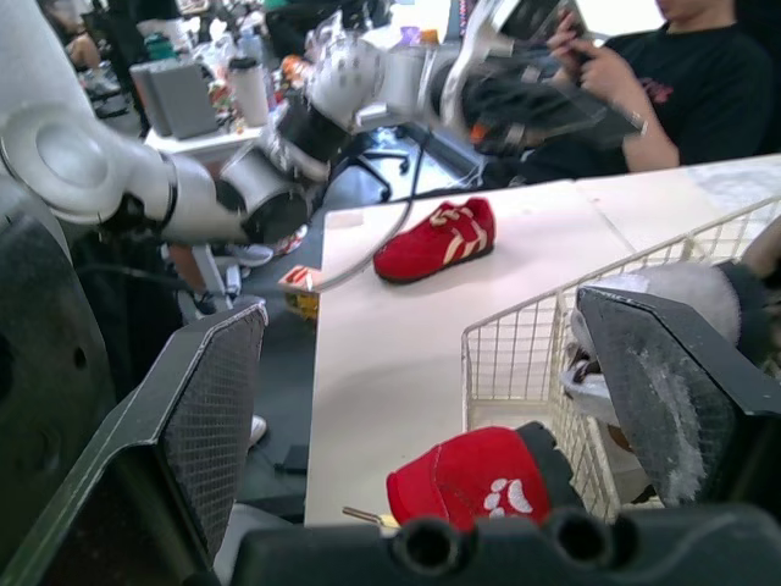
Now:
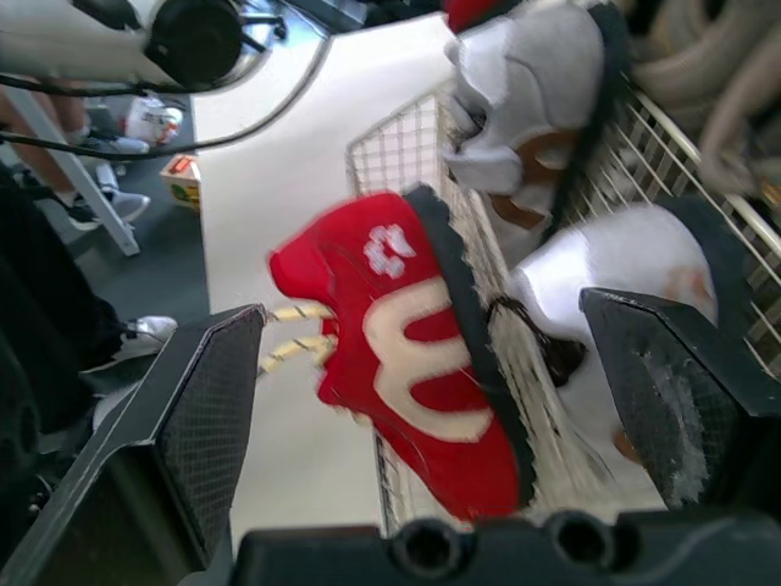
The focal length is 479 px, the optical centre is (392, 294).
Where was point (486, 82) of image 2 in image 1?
hidden
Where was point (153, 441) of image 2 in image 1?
on the gripper
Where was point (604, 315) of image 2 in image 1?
on the gripper
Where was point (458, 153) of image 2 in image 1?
[583, 390]
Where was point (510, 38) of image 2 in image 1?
hidden
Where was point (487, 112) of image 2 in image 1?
hidden
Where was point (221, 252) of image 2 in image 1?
[329, 399]
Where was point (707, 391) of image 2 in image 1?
on the gripper
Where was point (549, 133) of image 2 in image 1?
hidden
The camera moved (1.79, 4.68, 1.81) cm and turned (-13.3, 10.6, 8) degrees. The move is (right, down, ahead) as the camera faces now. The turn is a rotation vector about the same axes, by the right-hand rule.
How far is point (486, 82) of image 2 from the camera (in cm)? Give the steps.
In image 1: hidden, so can't triangulate
Depth by eye ≈ 18.5 cm
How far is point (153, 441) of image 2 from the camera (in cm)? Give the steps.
In image 1: it moves with the camera, so can't triangulate
Depth by eye ≈ 5.8 cm
